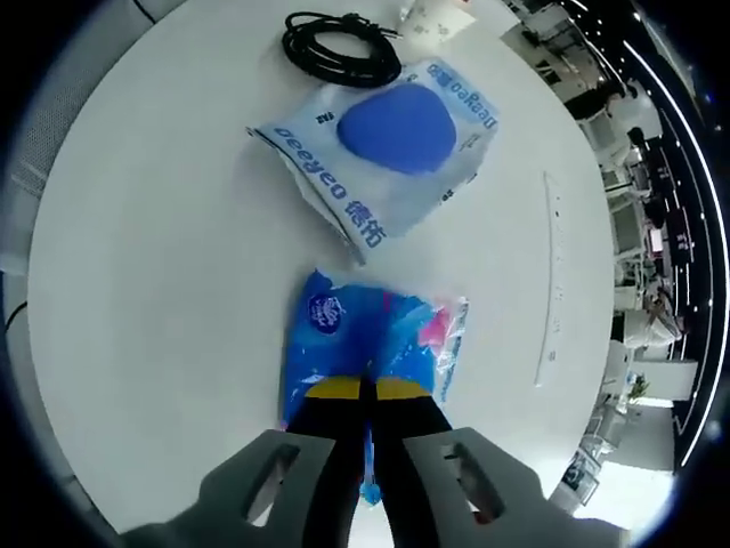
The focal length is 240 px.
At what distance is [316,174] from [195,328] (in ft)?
0.36

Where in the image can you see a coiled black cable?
(342, 48)

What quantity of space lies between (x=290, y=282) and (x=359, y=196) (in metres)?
0.06

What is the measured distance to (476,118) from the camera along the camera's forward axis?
18.4 cm

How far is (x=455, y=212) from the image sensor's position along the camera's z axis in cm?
18.1

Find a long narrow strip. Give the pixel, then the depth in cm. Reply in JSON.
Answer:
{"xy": [553, 280], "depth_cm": 24.4}

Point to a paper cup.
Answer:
(439, 14)

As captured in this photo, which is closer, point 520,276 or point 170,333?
point 170,333

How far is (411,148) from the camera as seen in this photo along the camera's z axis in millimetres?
153

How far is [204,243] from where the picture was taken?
0.11 metres

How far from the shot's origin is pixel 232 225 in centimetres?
11.9

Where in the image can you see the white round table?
(160, 285)

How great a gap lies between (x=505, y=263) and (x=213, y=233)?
234 millimetres

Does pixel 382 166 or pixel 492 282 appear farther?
pixel 492 282

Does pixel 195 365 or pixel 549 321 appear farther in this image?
pixel 549 321

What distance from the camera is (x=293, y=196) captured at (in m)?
0.13

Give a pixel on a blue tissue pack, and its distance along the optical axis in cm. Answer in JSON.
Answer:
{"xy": [371, 333], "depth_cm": 11.5}

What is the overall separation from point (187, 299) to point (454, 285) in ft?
0.59

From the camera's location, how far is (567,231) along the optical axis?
0.28 metres

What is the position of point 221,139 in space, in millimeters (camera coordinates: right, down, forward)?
(-93, -82, 116)

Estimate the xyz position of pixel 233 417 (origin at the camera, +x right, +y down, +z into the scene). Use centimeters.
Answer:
(-8.1, 8.9, 10.8)

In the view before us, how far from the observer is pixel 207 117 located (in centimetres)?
11.1
